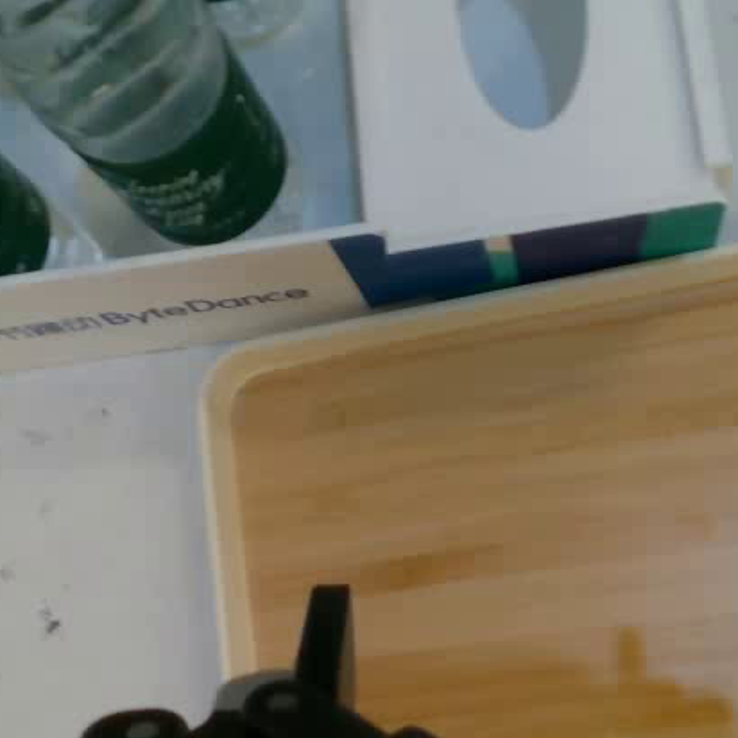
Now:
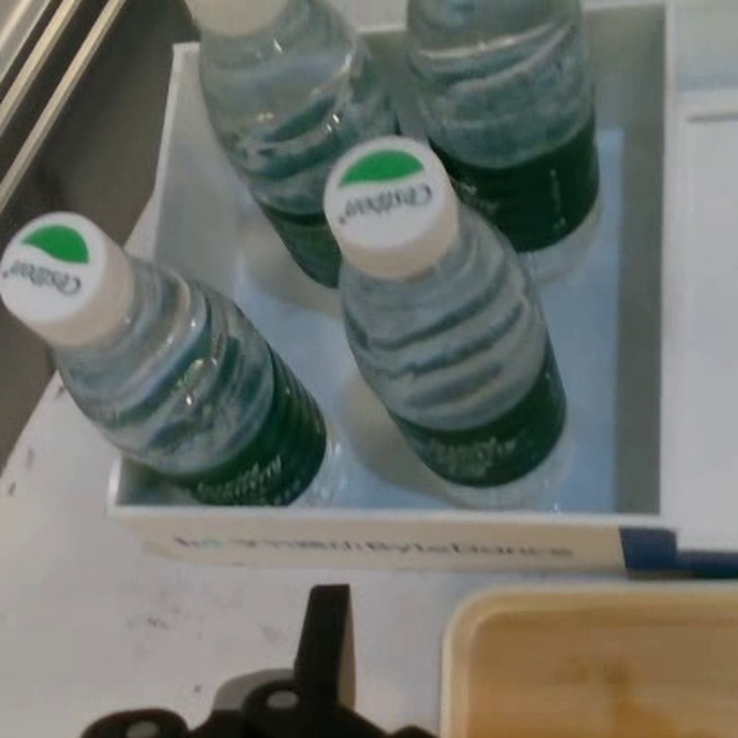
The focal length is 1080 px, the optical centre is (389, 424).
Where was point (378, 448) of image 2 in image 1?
[117, 237]
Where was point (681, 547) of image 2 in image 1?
[391, 251]
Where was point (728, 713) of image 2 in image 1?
[481, 430]
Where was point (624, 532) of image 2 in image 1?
[337, 247]
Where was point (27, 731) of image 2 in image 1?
out of view
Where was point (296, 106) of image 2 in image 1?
out of view
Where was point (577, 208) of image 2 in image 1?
out of view
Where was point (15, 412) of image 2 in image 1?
out of view
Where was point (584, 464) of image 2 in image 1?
[325, 217]
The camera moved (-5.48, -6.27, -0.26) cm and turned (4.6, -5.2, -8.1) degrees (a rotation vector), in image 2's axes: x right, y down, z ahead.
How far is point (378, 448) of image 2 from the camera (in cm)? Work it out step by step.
Same point in image 1: (117, 237)
Lens distortion: small
Corrected for the turn = (117, 237) rotated by (-4.6, 5.2, 8.1) degrees = (243, 299)
Disparity in y = 299 - 448 = -149 px
Pixels from centre = 299 - 424 = -125 px
Depth = (focal length * move down - pixels from centre * move ahead) / disparity = (1080 * (-6.27) - (-125) * (-0.26)) / (-149) = (-6771.6 - 32.5) / (-149) = -6804.1 / (-149) = 45.7 cm
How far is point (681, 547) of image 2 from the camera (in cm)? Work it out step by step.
Same point in image 1: (391, 251)
Lens distortion: small
Corrected for the turn = (391, 251) rotated by (-4.6, 5.2, 8.1) degrees = (507, 347)
Disparity in y = 347 - 547 = -200 px
Pixels from centre = 347 - 424 = -77 px
Depth = (focal length * move down - pixels from centre * move ahead) / disparity = (1080 * (-6.27) - (-77) * (-0.26)) / (-200) = (-6771.6 - 20.02) / (-200) = -6791.62 / (-200) = 34.0 cm
